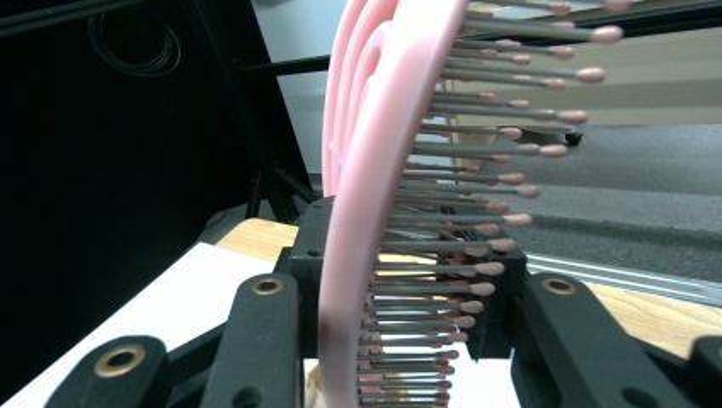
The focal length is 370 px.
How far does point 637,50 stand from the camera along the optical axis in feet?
3.29

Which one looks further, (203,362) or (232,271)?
(232,271)

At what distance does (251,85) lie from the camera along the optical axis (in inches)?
54.87

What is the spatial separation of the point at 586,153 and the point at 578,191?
0.952 feet

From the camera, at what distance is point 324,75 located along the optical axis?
1512mm

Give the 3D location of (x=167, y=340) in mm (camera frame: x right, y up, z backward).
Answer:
(-228, -162, -436)

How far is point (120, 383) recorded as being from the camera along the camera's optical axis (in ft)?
0.18

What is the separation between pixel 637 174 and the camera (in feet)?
4.69

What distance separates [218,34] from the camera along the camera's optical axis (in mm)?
1291

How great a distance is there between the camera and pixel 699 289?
3.202 ft

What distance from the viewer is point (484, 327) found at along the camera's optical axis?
84 mm

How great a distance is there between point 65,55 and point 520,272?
1399 millimetres

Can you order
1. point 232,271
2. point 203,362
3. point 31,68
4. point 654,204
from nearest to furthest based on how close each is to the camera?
point 203,362 < point 232,271 < point 31,68 < point 654,204

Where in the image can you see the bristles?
(477, 230)

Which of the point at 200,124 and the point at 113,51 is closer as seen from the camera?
the point at 113,51

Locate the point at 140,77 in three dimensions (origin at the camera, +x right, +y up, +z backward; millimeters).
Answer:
(-737, 431, -1236)

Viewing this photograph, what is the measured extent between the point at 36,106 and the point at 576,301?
1.35 meters

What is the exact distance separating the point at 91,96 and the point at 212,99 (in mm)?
417
